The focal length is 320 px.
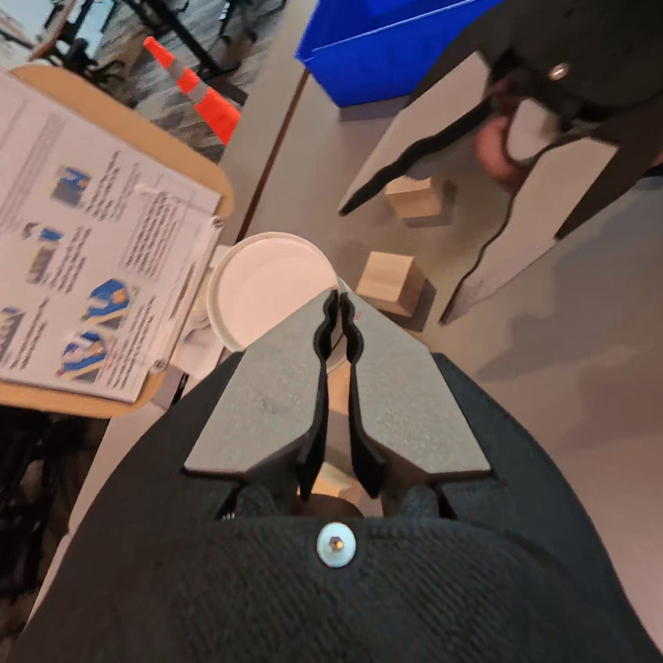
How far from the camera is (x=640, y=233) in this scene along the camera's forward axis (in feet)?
0.878

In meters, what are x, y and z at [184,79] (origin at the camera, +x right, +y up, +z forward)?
(-0.725, 1.258, 1.571)

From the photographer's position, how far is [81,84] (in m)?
0.342

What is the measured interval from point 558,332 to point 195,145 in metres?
2.915

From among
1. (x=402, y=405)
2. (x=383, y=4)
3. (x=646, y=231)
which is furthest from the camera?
(x=383, y=4)

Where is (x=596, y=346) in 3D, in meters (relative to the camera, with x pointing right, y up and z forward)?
(0.226, -0.012, 0.265)

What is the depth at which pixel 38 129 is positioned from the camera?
0.327m

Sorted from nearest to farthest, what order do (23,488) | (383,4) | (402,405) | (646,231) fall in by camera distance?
1. (402,405)
2. (646,231)
3. (383,4)
4. (23,488)

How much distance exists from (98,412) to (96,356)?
0.065 metres

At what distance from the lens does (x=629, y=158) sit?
125 millimetres

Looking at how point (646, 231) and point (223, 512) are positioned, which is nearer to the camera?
point (223, 512)

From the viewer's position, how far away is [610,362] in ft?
0.846

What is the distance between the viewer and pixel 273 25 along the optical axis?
233.5 cm

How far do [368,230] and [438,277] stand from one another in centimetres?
12.5

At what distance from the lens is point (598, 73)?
125mm

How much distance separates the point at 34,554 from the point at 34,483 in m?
0.480

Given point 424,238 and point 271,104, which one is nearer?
point 424,238

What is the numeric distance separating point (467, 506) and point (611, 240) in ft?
1.102

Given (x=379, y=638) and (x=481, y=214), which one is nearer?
(x=379, y=638)

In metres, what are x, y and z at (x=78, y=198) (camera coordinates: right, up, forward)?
(-0.272, 0.145, 0.350)

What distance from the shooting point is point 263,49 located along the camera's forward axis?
2.321 m

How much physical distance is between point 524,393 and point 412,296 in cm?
14.2

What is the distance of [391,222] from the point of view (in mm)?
409
